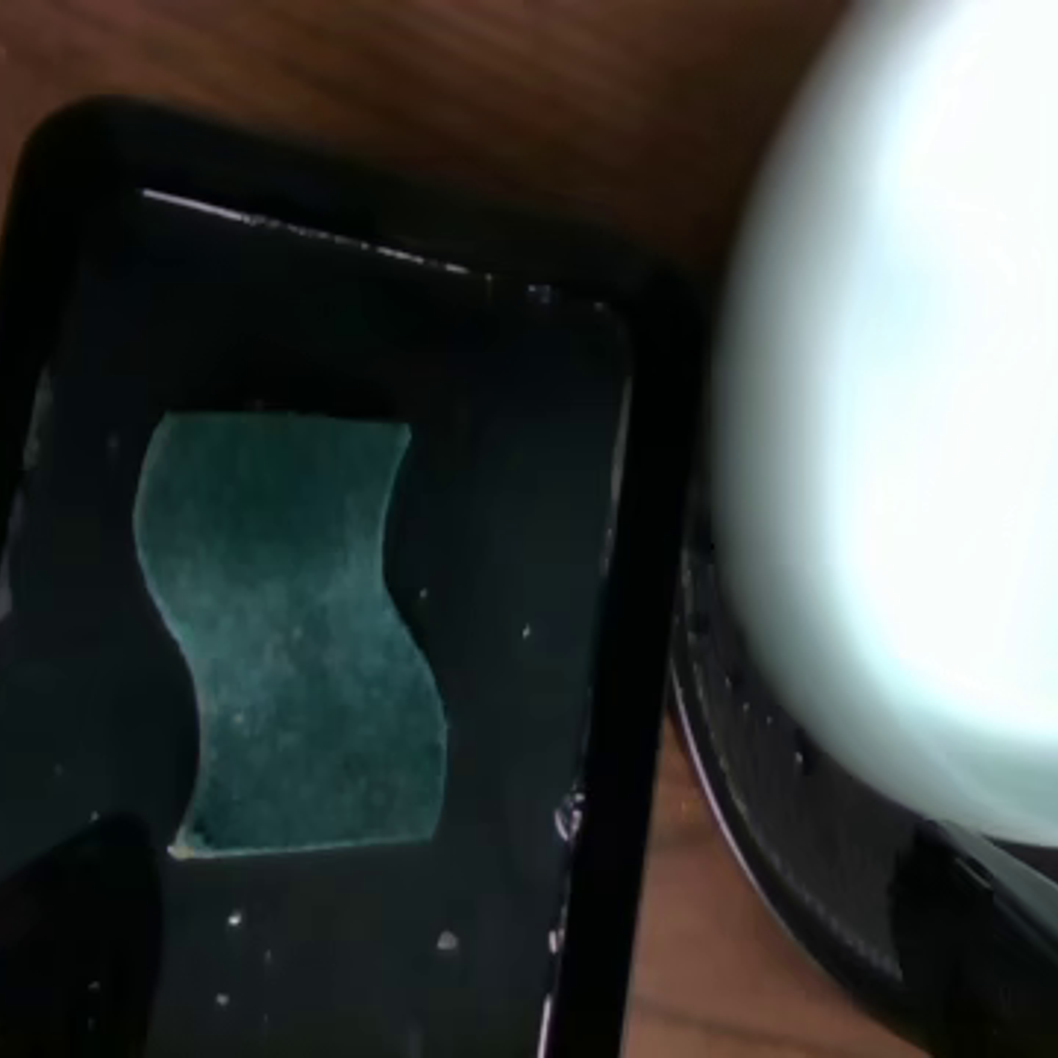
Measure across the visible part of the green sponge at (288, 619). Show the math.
True size ≈ 12.4 cm
Edges: (263, 412), (317, 847)
Size in the image = √((317 - 263)² + (847 - 412)²) = 438 px
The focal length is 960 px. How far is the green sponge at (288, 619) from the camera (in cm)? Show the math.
Depth = focal length × true size / size in the image = 960 × 12.4 / 438 = 27.2 cm
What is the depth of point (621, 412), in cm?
31.0
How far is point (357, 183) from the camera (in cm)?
28.9
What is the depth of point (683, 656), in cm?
30.7
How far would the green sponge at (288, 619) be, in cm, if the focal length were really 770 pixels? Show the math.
Depth = focal length × true size / size in the image = 770 × 12.4 / 438 = 21.8 cm
